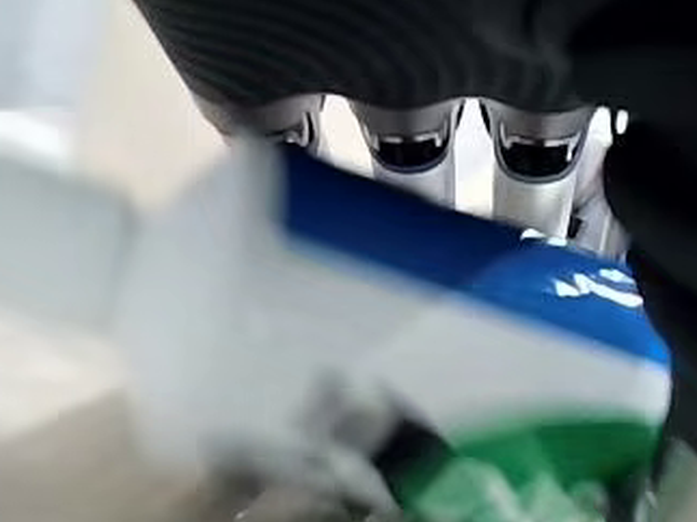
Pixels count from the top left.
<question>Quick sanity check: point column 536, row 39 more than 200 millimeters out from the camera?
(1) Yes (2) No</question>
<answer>2</answer>
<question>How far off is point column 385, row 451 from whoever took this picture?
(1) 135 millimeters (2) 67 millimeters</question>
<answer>1</answer>
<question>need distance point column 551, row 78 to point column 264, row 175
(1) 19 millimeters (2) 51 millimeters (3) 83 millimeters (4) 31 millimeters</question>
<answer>2</answer>
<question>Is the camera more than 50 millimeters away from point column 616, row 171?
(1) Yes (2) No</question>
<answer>1</answer>
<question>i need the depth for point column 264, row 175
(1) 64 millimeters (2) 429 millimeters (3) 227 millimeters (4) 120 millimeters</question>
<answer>4</answer>
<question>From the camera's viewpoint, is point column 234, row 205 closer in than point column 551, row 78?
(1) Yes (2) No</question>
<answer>2</answer>
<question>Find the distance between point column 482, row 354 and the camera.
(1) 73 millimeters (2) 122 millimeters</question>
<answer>2</answer>
